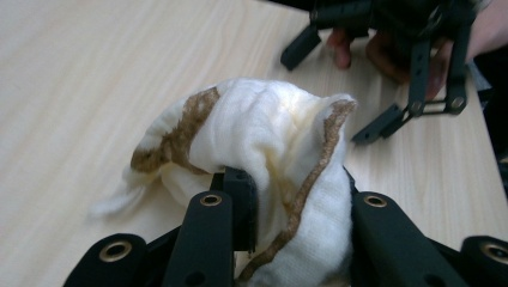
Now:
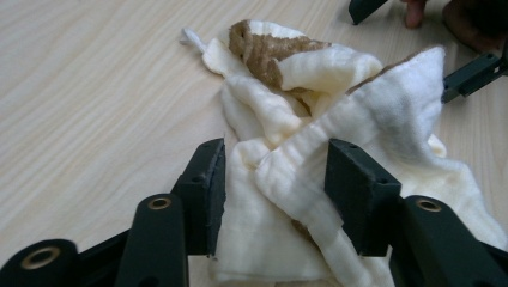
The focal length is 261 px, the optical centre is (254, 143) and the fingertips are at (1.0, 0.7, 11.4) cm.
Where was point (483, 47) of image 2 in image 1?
[402, 79]
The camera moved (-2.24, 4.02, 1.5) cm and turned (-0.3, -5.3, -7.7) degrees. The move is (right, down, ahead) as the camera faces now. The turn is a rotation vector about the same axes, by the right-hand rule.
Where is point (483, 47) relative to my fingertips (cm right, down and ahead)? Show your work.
In image 1: (402, 79)
Lens distortion: small
With the camera's turn undone = (402, 79) rotated by (0.3, 5.3, 7.7) degrees = (444, 97)
Parallax in y = 97 - 47 = 50 px
Pixels from centre = 97 - 143 = -46 px
Depth = (focal length * move down - pixels from centre * move ahead) / parallax = (261 * 4.02 - (-46) * 1.5) / 50 = (1049.22 - (-69)) / 50 = 1118.22 / 50 = 22.4 cm
Right of the camera ~ 19.9 cm
Down from the camera ~ -8.4 cm
From the fingertips = (right, down, depth) - fingertips = (19.9, -8.4, 22.4) - (1.0, 0.7, 11.4) = (18.9, -9.1, 11.0) cm
If I closed now, would that point be between the fingertips? no
